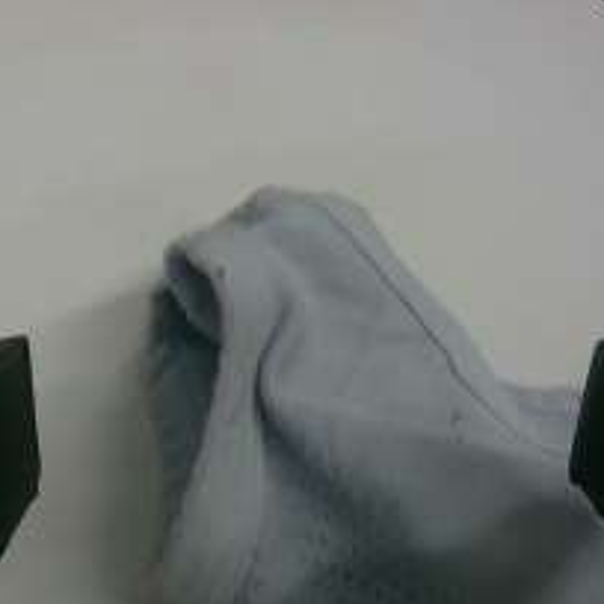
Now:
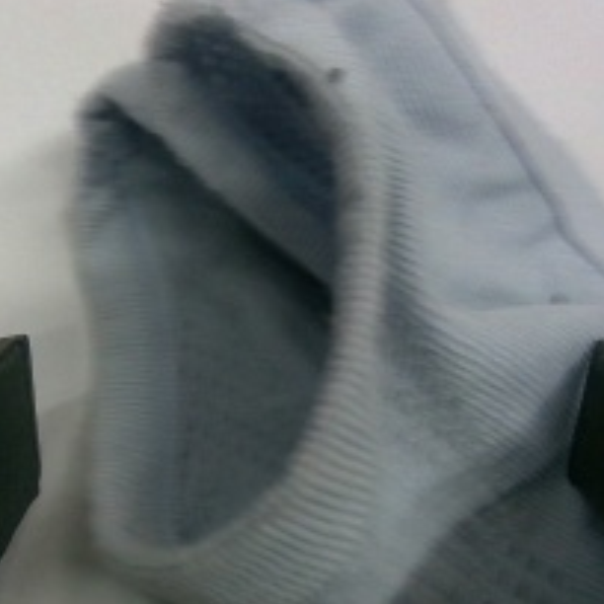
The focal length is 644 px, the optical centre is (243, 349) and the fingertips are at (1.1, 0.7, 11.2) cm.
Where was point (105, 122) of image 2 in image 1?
[164, 301]
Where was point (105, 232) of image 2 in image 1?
[166, 376]
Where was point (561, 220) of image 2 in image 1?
[451, 361]
